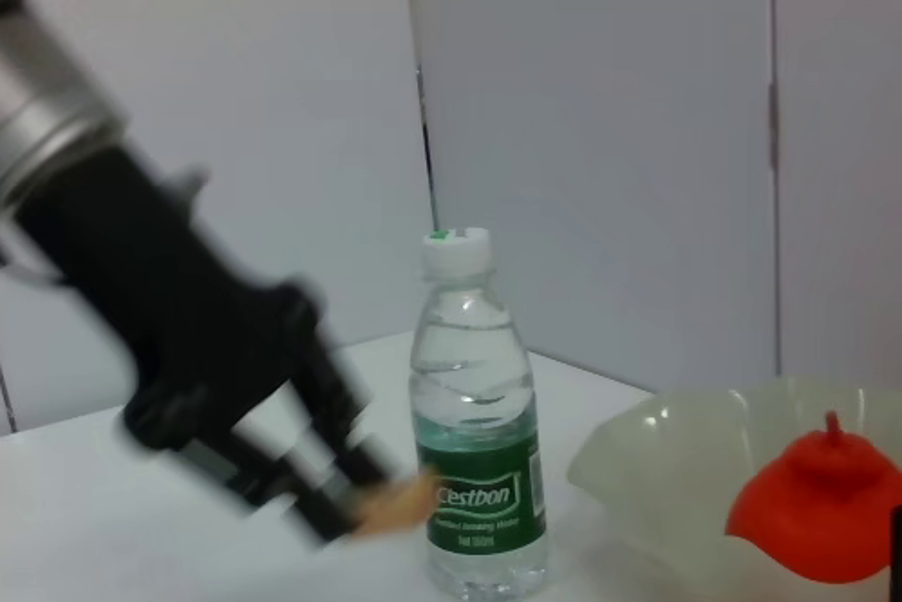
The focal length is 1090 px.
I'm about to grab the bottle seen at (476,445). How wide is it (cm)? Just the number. 5.8
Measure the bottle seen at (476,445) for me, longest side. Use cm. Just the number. 18.2
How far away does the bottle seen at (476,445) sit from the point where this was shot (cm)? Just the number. 50.6
